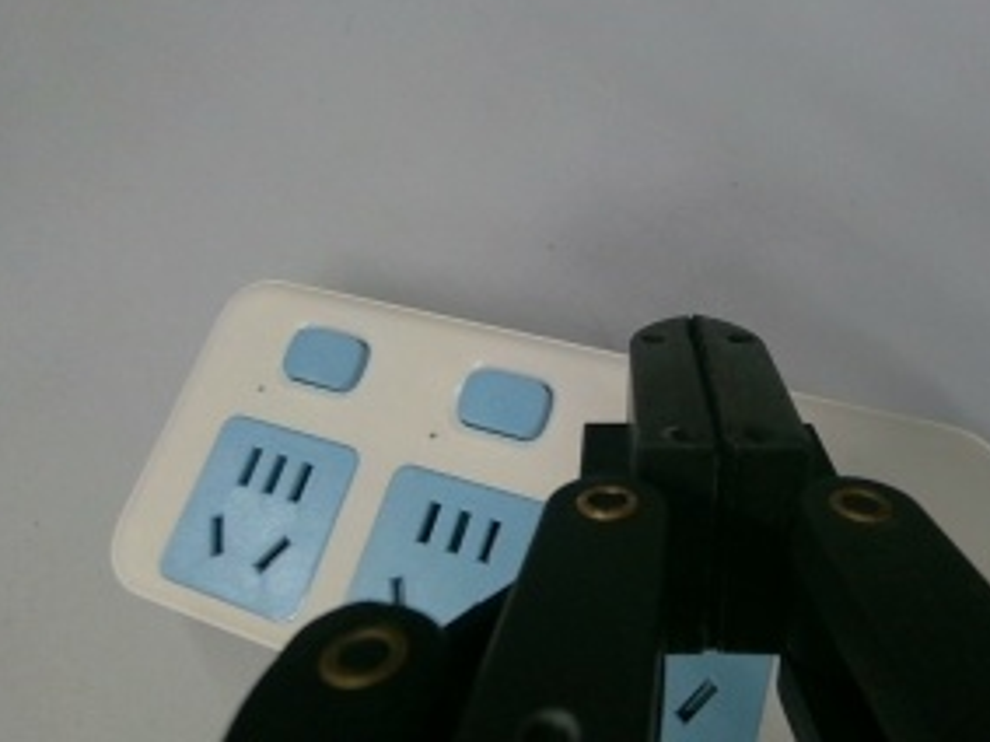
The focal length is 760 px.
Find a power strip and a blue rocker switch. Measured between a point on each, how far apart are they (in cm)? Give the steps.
Power strip: pixel (397, 481), depth ≈ 14.6 cm
Blue rocker switch: pixel (501, 404), depth ≈ 14.8 cm
Difference across the image ≈ 2.5 cm
Depth difference = 14.8 - 14.6 = 0.2 cm
Distance = √(difference across the image² + depth difference²) = √(2.5² + 0.2²) = 2.5 cm
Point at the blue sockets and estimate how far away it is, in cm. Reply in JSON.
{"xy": [257, 516], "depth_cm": 15.0}
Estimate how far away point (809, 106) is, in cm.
19.3
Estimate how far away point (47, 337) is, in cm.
21.8
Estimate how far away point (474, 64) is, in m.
0.223
